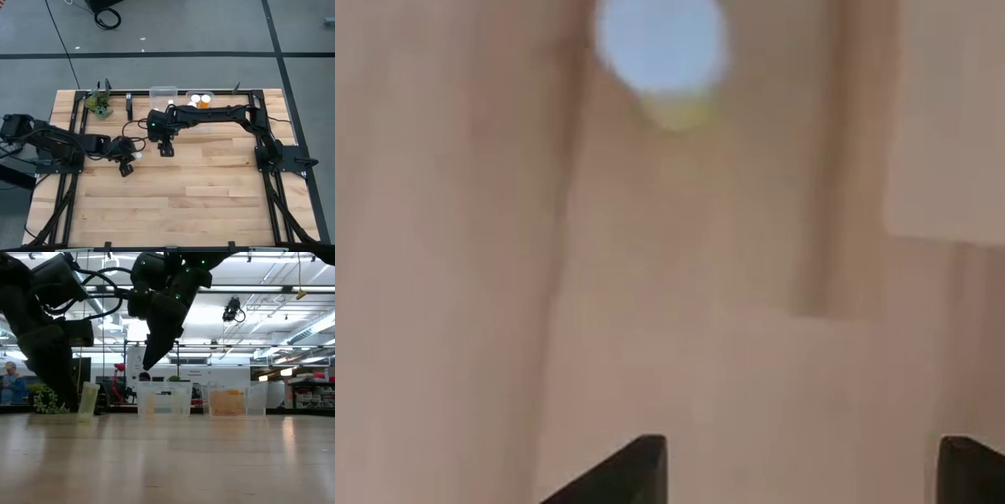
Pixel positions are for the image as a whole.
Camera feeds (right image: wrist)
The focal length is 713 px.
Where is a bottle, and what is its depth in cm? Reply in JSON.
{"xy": [658, 40], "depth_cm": 15.0}
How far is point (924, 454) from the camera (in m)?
0.20
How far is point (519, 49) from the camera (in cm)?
21.4
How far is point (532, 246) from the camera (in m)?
0.21
